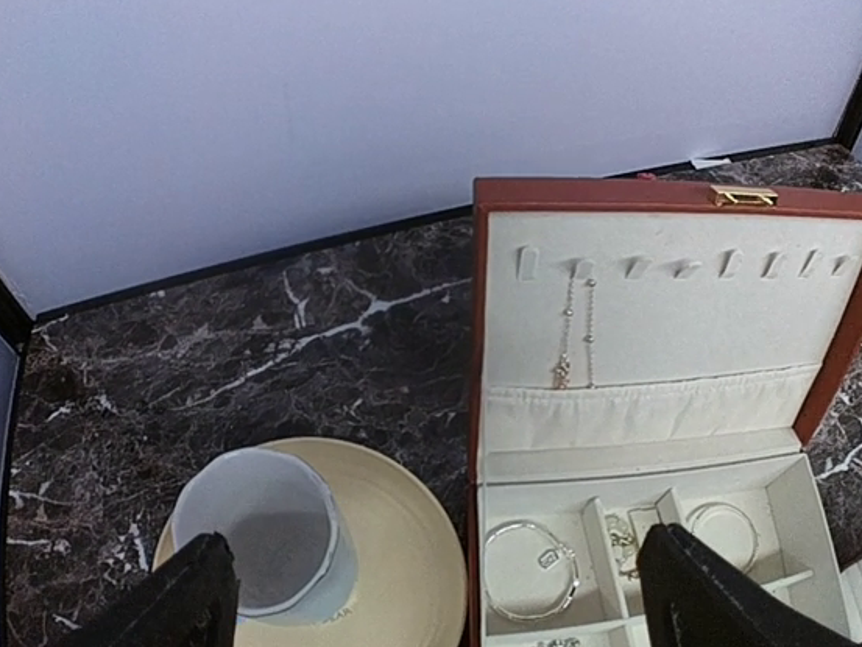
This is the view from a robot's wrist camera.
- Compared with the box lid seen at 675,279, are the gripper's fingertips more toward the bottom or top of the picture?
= bottom
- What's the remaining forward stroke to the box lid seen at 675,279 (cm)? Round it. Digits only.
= 16
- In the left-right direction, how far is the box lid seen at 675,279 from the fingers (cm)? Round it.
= right 12
